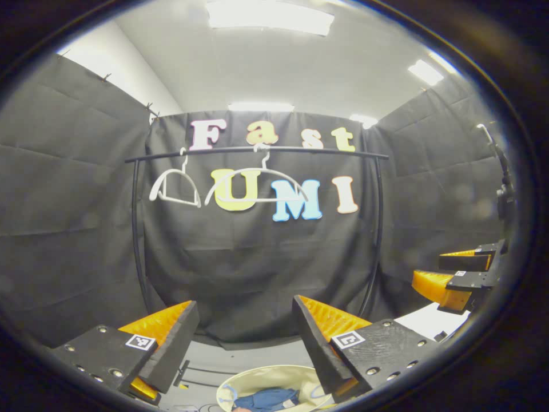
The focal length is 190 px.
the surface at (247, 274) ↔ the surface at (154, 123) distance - 5 ft.
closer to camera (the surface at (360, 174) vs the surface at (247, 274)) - The surface at (247, 274).
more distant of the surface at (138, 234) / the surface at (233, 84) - The surface at (233, 84).
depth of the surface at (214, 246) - 3 ft.
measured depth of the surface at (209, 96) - 8 ft.
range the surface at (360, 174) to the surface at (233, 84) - 8 ft.
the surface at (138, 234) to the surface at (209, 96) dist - 9 ft.
